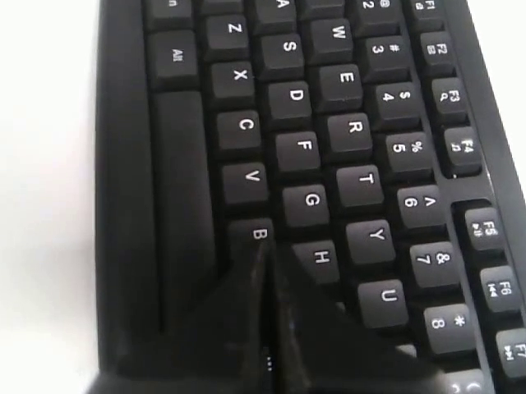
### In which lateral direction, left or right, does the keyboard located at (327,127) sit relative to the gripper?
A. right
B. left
A

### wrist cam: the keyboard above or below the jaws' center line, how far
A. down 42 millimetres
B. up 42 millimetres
B

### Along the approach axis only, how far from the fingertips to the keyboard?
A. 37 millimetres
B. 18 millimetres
A

